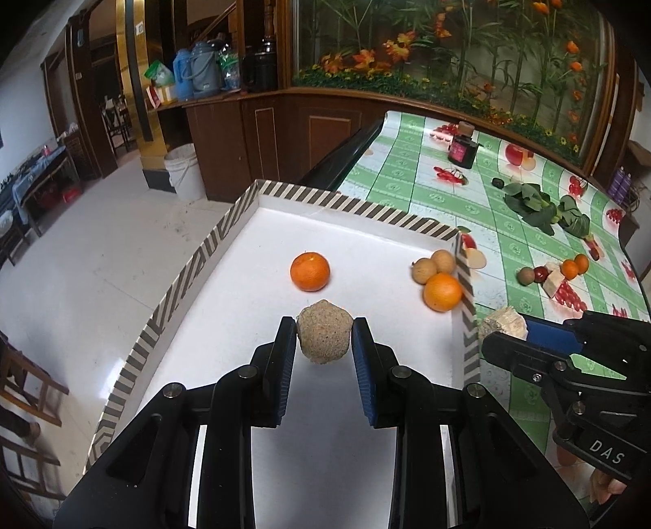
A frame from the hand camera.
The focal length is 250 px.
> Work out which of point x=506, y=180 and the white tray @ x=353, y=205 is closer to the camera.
the white tray @ x=353, y=205
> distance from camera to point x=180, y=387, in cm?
6.6 cm
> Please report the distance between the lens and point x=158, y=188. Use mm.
1776 mm
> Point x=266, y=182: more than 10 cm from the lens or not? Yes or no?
yes
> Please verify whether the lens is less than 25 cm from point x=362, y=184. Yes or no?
no
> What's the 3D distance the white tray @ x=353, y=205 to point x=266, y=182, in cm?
9.5 cm
